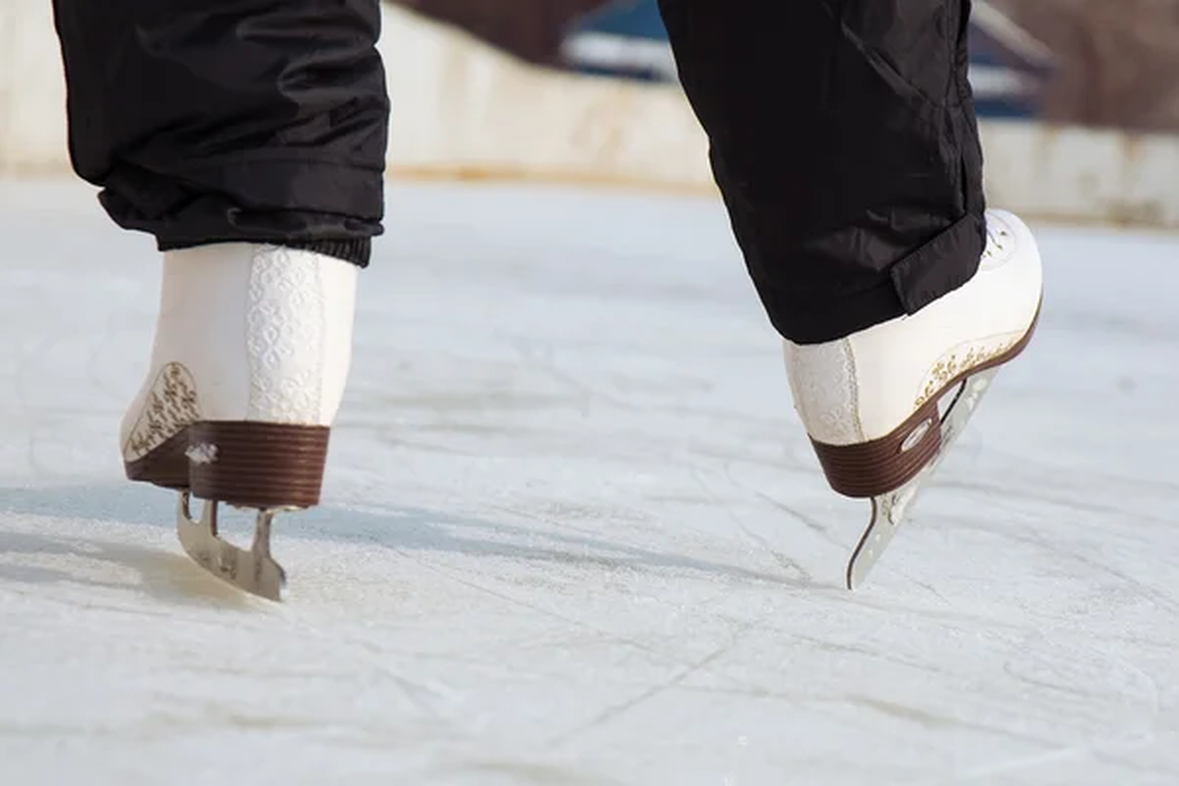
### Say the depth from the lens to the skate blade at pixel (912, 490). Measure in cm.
around 144.6 cm

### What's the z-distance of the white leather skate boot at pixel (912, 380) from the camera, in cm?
around 139.4 cm

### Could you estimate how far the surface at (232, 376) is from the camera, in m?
around 1.294 m

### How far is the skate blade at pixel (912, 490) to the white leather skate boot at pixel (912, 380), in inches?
around 3.1 in

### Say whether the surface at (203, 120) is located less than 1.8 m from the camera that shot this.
yes

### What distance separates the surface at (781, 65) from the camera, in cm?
around 132.2 cm

